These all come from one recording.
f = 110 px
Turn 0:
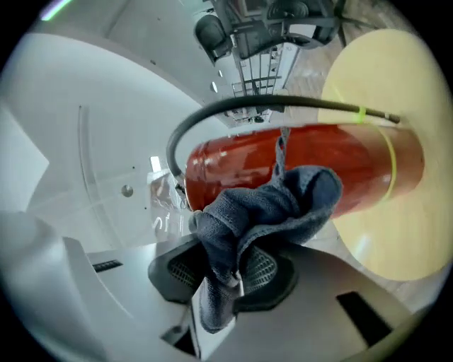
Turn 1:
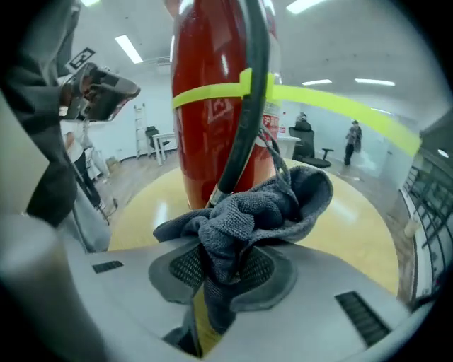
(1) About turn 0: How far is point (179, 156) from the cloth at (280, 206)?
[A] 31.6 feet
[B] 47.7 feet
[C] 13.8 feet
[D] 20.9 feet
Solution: C
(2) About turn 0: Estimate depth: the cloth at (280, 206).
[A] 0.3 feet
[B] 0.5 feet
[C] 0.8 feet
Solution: A
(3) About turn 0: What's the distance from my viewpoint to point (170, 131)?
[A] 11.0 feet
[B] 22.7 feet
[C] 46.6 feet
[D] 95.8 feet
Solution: A
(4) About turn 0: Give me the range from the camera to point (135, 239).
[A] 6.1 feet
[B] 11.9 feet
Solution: A
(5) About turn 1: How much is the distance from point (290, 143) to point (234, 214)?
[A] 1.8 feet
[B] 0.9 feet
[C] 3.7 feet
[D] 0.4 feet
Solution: C
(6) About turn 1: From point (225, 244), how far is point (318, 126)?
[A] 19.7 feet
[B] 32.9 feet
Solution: A
